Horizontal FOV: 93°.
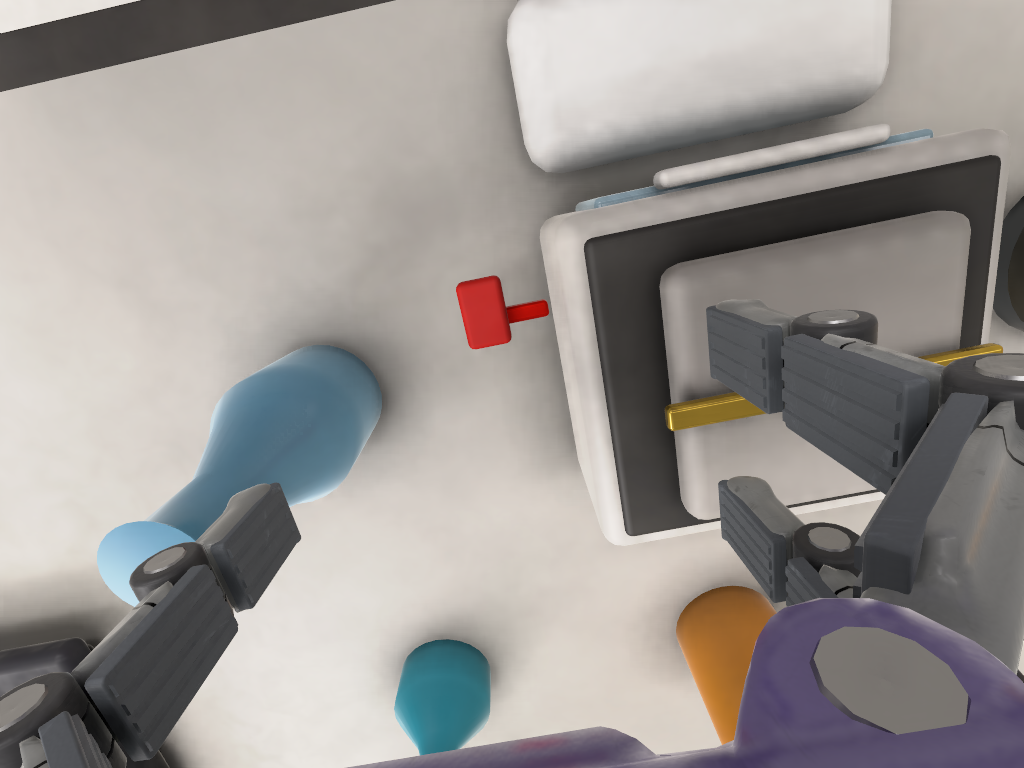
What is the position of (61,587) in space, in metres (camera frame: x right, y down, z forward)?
(-0.324, 0.146, 0.348)

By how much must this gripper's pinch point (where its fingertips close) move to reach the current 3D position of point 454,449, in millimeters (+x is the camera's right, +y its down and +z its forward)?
(-34, 18, 175)

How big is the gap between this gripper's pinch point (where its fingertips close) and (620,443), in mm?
86

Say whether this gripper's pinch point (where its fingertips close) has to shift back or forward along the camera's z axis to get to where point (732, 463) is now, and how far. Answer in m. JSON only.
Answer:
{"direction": "forward", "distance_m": 0.050}

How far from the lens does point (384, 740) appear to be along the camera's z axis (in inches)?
15.85

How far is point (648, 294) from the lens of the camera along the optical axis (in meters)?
0.193

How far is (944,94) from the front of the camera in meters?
0.260

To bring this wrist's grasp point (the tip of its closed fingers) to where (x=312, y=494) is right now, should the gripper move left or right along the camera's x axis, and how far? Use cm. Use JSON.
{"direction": "left", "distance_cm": 9.4}

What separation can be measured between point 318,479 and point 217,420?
0.176 ft

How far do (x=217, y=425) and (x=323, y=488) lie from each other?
0.185ft

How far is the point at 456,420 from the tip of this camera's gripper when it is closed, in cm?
17.2

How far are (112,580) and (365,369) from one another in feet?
0.531

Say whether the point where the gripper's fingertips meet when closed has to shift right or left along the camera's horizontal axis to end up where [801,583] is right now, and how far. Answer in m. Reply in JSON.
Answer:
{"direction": "right", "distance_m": 0.068}

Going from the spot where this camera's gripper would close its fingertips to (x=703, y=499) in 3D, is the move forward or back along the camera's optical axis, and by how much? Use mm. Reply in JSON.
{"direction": "forward", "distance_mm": 56}

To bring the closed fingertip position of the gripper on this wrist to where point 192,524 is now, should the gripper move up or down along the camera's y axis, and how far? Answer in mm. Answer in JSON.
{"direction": "down", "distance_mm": 21}

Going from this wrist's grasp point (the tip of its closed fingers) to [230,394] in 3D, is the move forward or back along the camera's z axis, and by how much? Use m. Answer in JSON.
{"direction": "forward", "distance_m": 0.087}

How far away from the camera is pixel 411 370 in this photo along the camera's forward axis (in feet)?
0.992

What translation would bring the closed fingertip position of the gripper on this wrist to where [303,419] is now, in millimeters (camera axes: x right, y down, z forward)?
(-93, -9, 79)

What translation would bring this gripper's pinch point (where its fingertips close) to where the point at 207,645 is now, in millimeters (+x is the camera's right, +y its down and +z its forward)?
(-63, 31, -39)

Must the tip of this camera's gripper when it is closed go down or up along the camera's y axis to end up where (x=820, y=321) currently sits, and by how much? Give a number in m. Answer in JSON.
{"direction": "up", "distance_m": 0.038}
